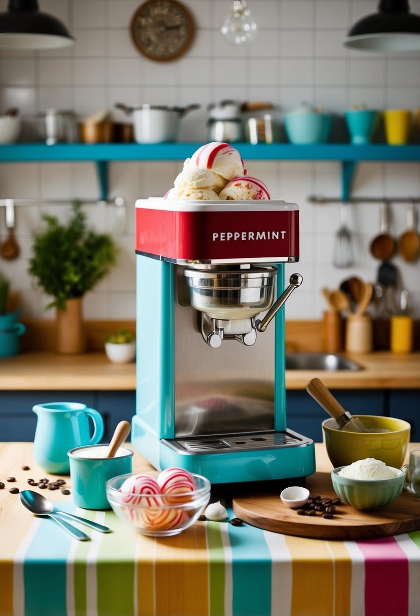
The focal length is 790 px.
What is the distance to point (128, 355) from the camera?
3.04 meters

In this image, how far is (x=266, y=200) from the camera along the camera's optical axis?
1389mm

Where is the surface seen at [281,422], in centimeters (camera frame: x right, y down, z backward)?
(14, 23, -155)

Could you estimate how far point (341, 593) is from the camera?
3.77 feet

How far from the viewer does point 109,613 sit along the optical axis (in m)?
1.15

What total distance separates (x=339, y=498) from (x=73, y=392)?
159 cm

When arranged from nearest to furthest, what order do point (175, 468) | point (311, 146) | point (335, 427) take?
point (175, 468) → point (335, 427) → point (311, 146)

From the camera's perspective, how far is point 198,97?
326 centimetres

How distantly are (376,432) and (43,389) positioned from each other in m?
1.58

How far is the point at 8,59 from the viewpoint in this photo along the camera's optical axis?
10.6ft

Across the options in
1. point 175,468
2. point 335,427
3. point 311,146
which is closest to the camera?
point 175,468

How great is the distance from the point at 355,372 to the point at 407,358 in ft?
1.36

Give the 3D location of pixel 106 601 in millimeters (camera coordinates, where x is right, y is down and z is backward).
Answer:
(-152, 430, -1150)

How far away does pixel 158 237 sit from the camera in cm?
146

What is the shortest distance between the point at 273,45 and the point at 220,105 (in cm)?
40

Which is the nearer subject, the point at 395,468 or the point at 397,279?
the point at 395,468

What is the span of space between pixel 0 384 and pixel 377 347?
5.17ft

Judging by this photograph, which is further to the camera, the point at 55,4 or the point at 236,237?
the point at 55,4

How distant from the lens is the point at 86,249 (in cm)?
318

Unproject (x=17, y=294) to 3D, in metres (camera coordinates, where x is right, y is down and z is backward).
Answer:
(-0.82, -0.06, -3.34)

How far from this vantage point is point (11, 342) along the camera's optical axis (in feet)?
10.4

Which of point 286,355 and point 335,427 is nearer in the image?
point 335,427

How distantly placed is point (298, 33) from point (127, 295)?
4.26 feet
